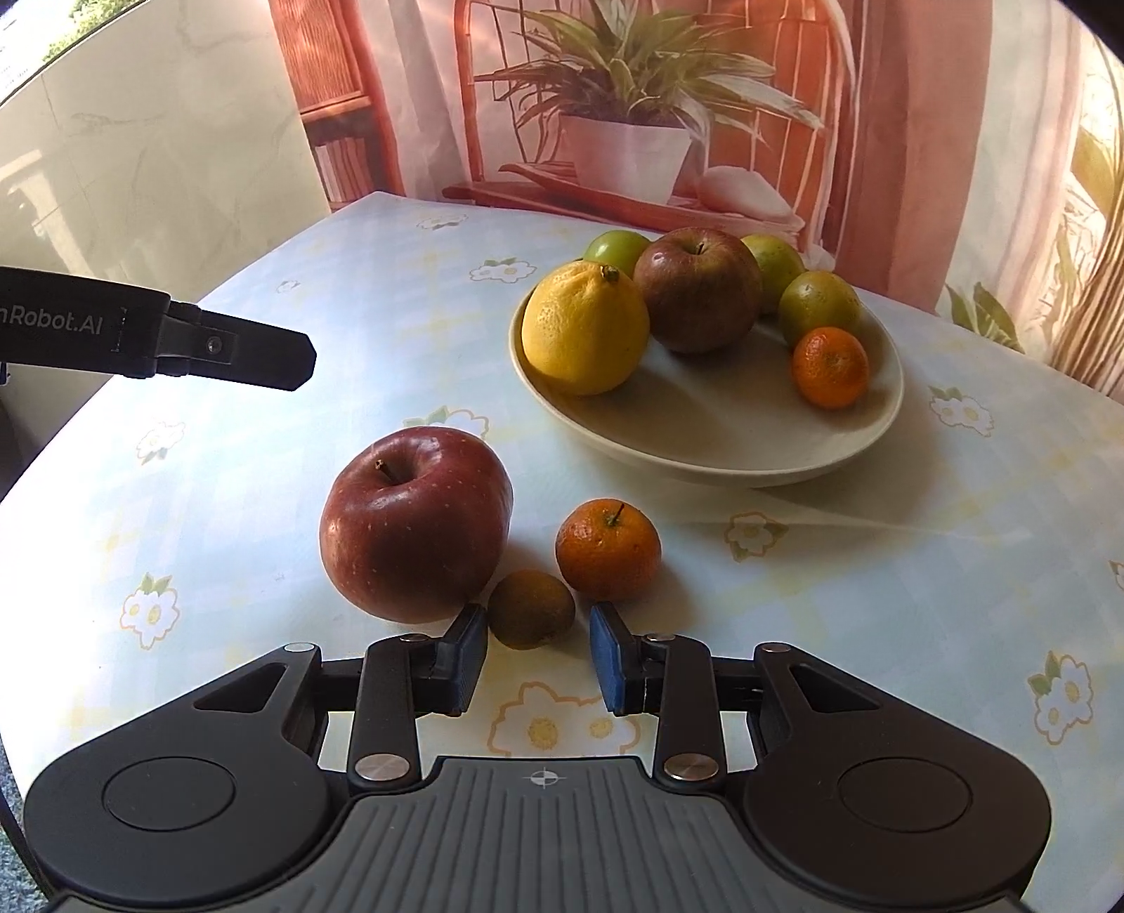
Q: If you index the photo as a matrix with rows counted from the top, does the lemon located at (587,315) sit in a later row than the orange located at (606,546)?
A) no
B) yes
A: A)
Q: If paper is unrolled rightward across the image from beyond both, which of the orange located at (606,546) or the red apple located at (415,518) vanishes under it second?
A) the red apple
B) the orange
A: B)
Q: If the red apple located at (415,518) were moved to the other side of the orange located at (606,546), which way would it travel in the picture, right or left?
A) right
B) left
A: A)
